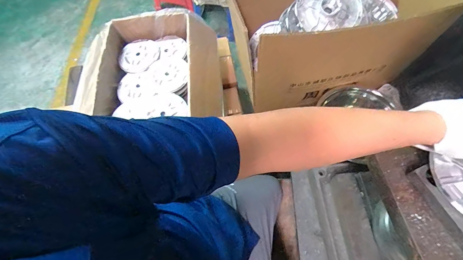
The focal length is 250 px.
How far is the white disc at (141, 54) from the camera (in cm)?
85.1
